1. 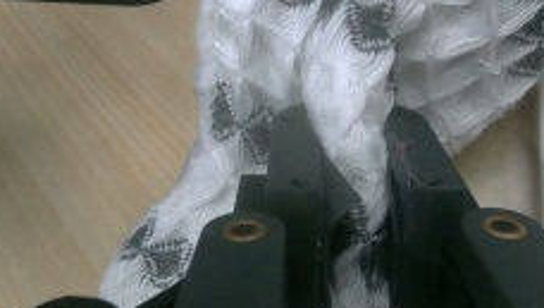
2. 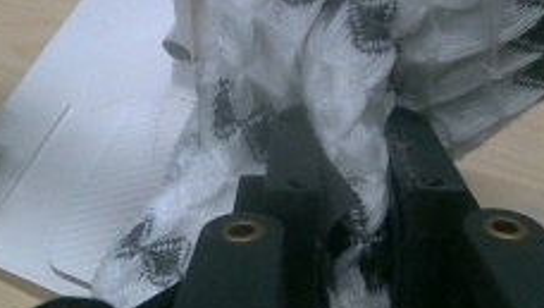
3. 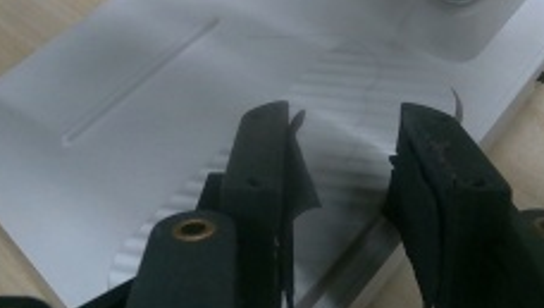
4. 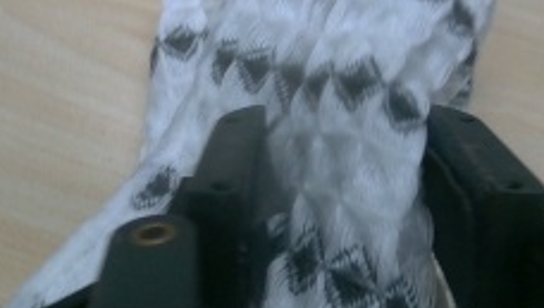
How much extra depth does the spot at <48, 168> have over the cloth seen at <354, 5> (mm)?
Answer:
The spot at <48, 168> is 44 mm farther back.
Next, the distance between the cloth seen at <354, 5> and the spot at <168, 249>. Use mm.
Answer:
roughly 59 mm
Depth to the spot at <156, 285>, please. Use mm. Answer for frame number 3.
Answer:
Somewhere near 60 mm.
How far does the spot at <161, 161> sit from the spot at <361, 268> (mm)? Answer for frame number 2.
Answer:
Best guess: 160 mm.
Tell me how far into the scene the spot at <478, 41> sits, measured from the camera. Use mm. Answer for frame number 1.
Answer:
The camera is 81 mm from the spot at <478, 41>.
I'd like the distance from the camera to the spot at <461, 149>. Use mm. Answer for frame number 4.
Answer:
I'd estimate 81 mm.
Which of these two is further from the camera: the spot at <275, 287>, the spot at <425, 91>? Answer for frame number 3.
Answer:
That would be the spot at <425, 91>.
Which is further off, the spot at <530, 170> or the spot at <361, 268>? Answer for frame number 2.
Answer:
The spot at <530, 170> is farther.
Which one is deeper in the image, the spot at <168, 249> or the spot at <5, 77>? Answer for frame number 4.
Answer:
I'd go with the spot at <5, 77>.
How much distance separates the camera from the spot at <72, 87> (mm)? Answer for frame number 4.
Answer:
Its depth is about 152 mm.
